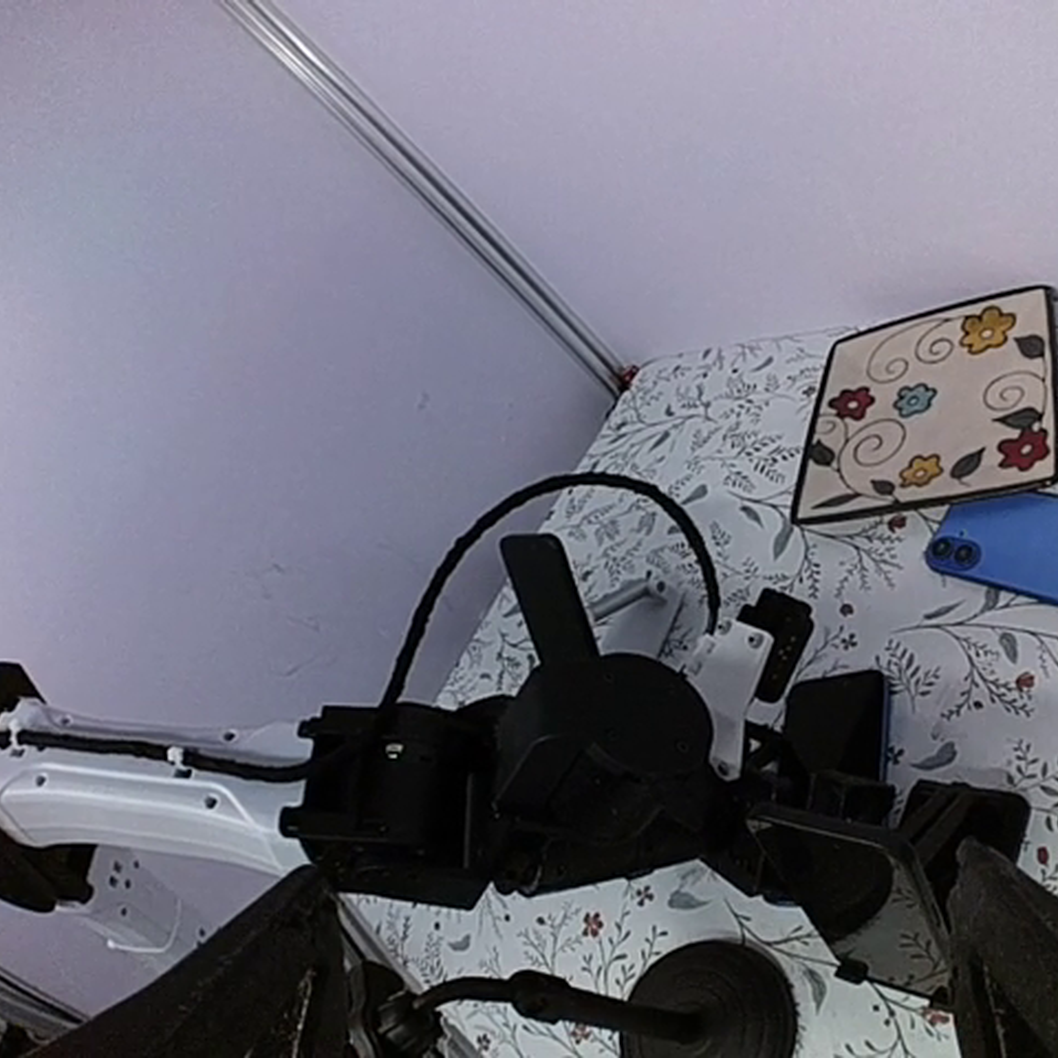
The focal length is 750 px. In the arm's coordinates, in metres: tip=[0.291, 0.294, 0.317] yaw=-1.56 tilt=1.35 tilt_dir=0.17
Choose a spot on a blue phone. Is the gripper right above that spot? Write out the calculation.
Blue phone: pixel (1056, 549)
Going straight down, the gripper lands at: (1053, 1034)
Offset right in the image ≈ 0.094 m
Offset up in the image ≈ 0.258 m
Image right, in the arm's axes = (cos(yaw), sin(yaw)) = (cos(-1.56), sin(-1.56)) = (0.011, -1.000)
Image up, in the arm's axes = (-sin(yaw), cos(yaw)) = (1.000, 0.011)
Move = offset right × image right + offset up × image up = 0.094 × (0.011, -1.000) + 0.258 × (1.000, 0.011) = (0.259, -0.091) m
New position = tip + move = (0.291, 0.294) + (0.259, -0.091) = (0.550, 0.203) m
Length of the move = √(0.259² + (-0.091)²) = 0.275 m
Lined up (within 0.02 m)? 0.275 ≥ 0.02, so no
